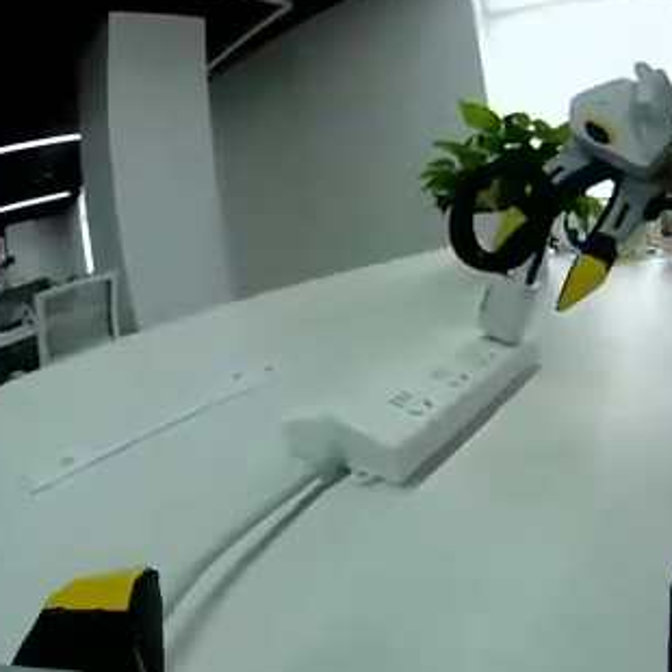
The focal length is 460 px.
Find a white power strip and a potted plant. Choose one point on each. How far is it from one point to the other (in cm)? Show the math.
White power strip: pixel (389, 432), depth: about 24.0 cm
Potted plant: pixel (512, 141), depth: about 81.7 cm
Difference across the image: about 51.8 cm
Depth difference = 81.7 - 24.0 = 57.7 cm
Distance = sqrt(difference across the image^2 + depth difference^2) = sqrt(51.8^2 + 57.7^2) = 77.5 cm
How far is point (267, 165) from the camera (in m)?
3.096
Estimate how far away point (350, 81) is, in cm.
252.1
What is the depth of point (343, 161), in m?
2.722
